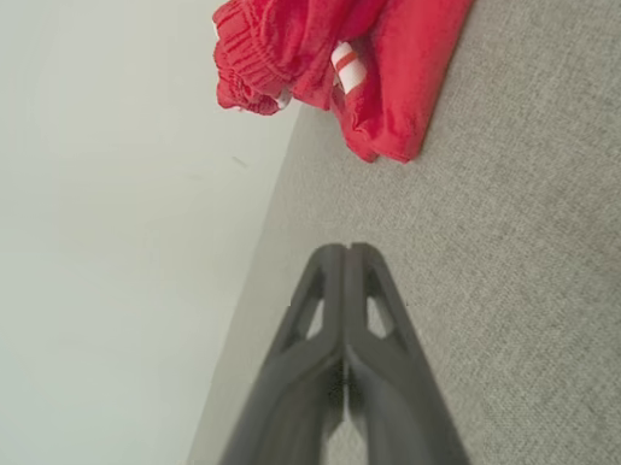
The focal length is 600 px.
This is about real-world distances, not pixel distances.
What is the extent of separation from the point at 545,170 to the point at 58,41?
0.46 meters

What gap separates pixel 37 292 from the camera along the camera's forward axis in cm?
63.2

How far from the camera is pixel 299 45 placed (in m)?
0.28

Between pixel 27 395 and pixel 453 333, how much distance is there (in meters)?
0.64

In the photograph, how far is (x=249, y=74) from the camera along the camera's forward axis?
292 millimetres

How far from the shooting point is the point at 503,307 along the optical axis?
0.17 metres

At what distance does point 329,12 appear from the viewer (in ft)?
0.85

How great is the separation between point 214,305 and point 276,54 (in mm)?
443

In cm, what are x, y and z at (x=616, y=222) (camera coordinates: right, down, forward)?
(7.6, -0.2, 14.1)

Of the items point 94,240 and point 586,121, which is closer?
point 586,121

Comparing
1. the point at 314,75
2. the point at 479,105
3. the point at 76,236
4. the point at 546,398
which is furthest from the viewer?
the point at 76,236

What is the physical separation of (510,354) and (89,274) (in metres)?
0.54

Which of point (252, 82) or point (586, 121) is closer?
point (586, 121)

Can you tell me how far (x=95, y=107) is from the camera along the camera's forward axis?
0.54 m

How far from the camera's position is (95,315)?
0.66m

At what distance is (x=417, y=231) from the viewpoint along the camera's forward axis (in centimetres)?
22.8

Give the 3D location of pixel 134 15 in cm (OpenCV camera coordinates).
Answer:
(-14.7, -18.3, 50.3)

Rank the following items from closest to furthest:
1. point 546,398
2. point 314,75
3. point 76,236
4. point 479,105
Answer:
point 546,398, point 479,105, point 314,75, point 76,236

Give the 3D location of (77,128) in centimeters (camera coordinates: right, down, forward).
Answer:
(-20.7, -9.4, 54.7)

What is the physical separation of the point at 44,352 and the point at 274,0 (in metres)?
0.54

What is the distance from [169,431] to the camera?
0.77m
